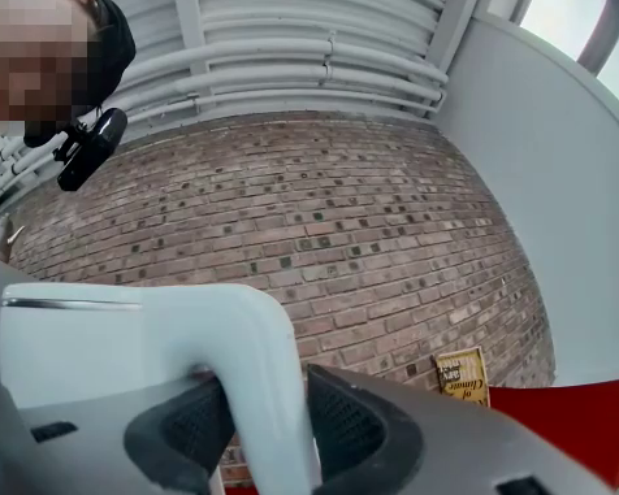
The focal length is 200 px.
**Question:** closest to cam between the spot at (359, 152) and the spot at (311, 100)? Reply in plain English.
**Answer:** The spot at (359, 152) is closer.

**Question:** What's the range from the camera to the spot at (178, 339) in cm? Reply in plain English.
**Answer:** 6.6 cm from the camera.

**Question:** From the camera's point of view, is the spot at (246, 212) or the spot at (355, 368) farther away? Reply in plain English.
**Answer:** The spot at (246, 212) sits farther back.

